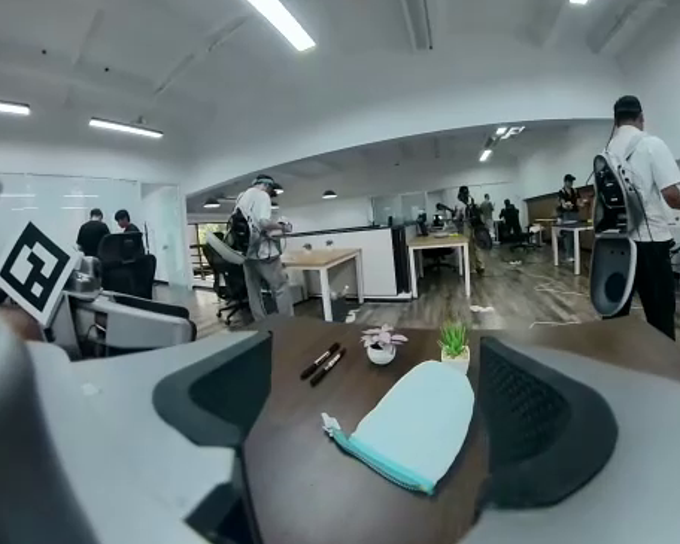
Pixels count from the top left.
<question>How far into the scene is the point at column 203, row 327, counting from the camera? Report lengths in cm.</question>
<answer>Roughly 275.0 centimetres from the viewpoint.</answer>
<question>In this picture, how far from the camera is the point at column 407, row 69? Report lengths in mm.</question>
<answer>Looks like 2055 millimetres.</answer>
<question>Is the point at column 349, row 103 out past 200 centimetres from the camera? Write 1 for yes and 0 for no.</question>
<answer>1</answer>
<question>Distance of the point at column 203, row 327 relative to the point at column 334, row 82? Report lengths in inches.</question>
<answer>147.8 inches or so.</answer>
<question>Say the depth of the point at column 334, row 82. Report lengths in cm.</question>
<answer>I'd estimate 248.8 centimetres.</answer>
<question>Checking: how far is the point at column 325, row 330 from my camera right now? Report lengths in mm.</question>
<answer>Maybe 712 millimetres.</answer>
